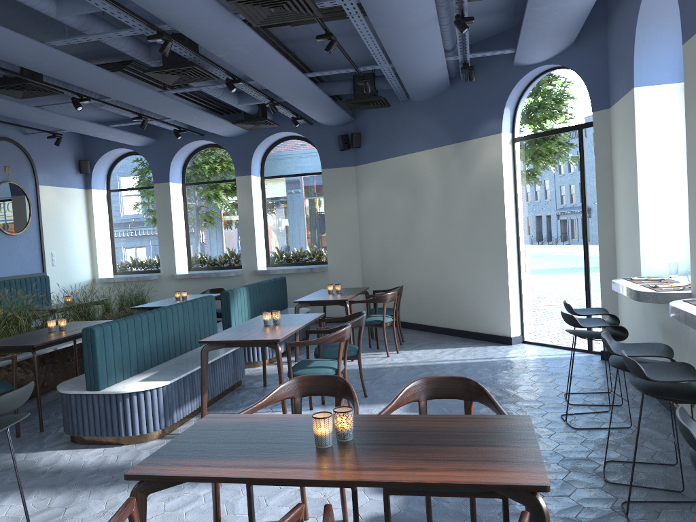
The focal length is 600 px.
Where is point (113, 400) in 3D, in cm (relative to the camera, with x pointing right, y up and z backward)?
(-182, -109, -468)

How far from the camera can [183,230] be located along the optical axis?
1148cm

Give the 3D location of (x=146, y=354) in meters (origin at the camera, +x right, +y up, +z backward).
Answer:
(-1.79, -0.83, -5.34)

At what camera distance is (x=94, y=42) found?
688 cm

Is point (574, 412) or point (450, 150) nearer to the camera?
point (574, 412)

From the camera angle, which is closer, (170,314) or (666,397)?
(666,397)

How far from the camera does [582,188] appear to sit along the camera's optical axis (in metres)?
6.85

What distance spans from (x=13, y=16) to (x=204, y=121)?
11.4 ft

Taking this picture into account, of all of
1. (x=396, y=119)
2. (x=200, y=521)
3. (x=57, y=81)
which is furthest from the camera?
(x=396, y=119)

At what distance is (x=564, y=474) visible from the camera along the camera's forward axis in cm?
368

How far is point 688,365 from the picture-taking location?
3.17 m

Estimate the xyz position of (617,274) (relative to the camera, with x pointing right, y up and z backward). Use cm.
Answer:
(283, -15, -634)

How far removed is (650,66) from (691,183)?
68.7 inches

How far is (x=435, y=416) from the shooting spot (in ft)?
8.42

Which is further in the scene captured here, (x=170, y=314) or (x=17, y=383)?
(x=17, y=383)

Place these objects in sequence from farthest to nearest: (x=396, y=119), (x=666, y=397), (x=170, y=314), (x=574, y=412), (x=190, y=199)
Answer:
(x=190, y=199)
(x=396, y=119)
(x=170, y=314)
(x=574, y=412)
(x=666, y=397)

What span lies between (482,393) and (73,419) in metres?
3.43

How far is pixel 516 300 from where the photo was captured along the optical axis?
25.3 ft

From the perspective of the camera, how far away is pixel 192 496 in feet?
12.2

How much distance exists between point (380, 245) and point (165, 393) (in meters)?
5.56

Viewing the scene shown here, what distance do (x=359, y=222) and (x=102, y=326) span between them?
240 inches

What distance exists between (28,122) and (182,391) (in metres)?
7.13

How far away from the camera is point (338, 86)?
28.6 ft
